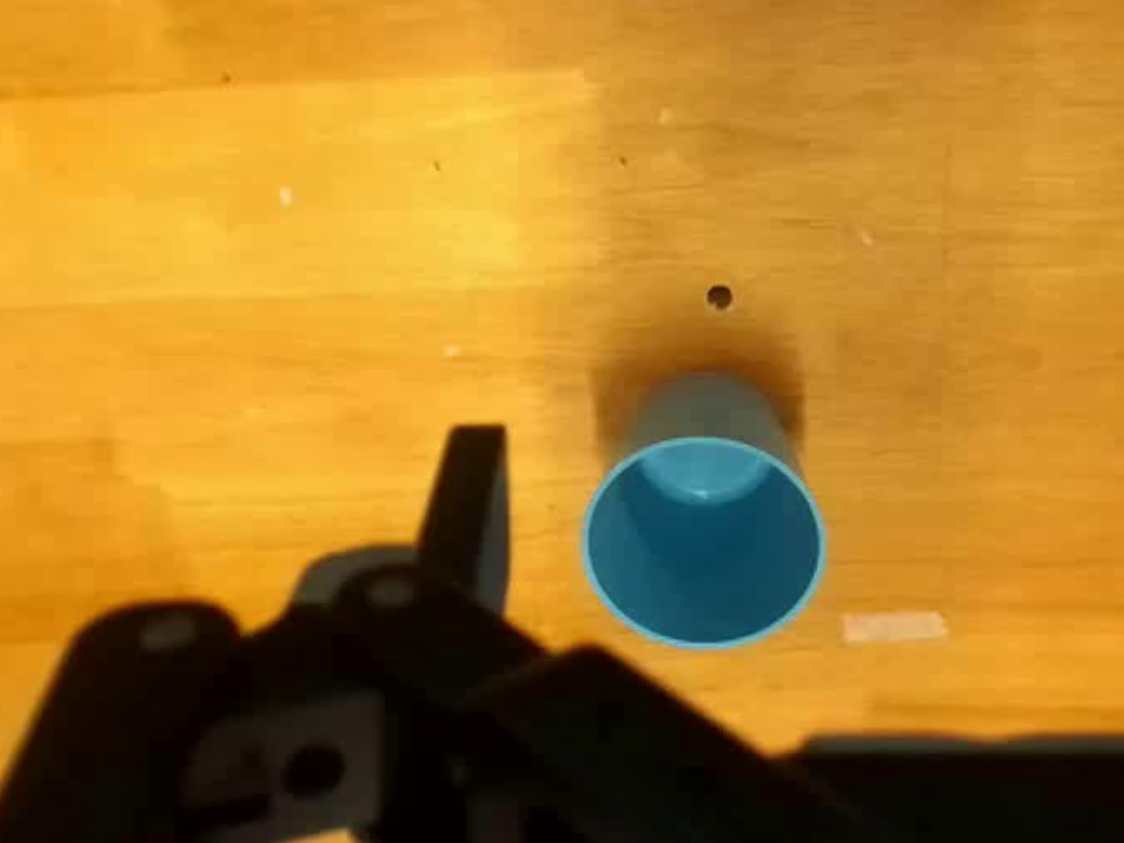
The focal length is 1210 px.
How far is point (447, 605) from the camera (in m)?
0.112
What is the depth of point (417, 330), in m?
0.471
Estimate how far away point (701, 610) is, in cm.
42.8
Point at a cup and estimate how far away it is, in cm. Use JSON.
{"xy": [701, 529], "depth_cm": 47.4}
